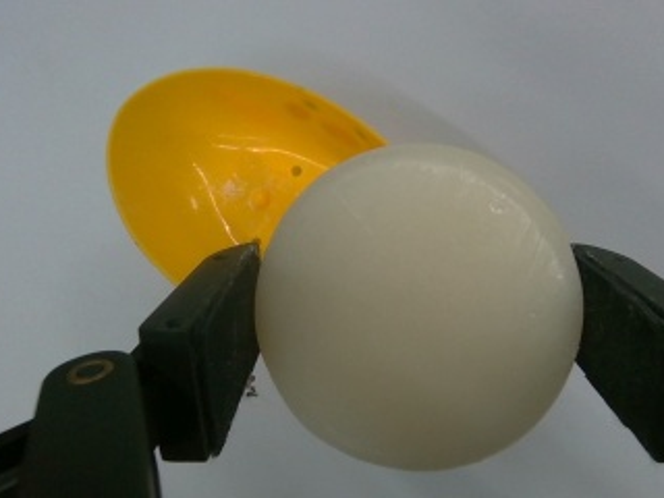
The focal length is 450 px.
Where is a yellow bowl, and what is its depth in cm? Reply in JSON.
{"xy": [227, 137], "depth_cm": 17.1}
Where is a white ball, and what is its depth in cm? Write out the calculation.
Pixel: (418, 295)
Endpoints: (258, 307), (582, 307)
Apparent size = 582 − 258 = 324 px
Actual size ≈ 6.3 cm
Depth = focal length × actual size ÷ apparent size = 450 × 6.3 ÷ 324 = 8.8 cm
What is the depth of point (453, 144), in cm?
19.2
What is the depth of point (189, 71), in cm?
15.3
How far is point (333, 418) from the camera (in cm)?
8.9
